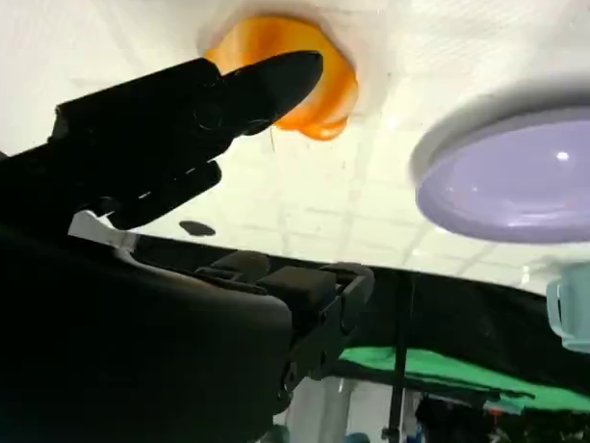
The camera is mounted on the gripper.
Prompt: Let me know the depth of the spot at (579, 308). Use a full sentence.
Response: The distance between the lens and the spot at (579, 308) is 433 millimeters.

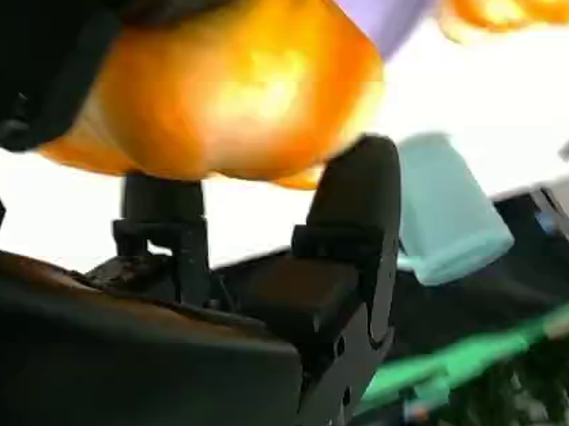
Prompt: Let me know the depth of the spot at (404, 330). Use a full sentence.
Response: The distance between the lens and the spot at (404, 330) is 843 millimeters.

